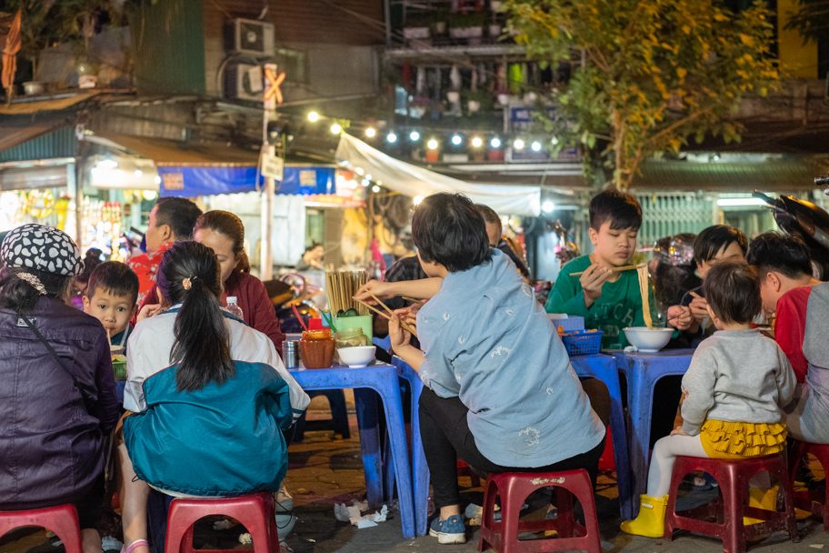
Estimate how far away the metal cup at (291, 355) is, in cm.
349.2
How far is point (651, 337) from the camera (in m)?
3.78
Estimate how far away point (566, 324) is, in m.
3.75
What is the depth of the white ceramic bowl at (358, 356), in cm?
344.7
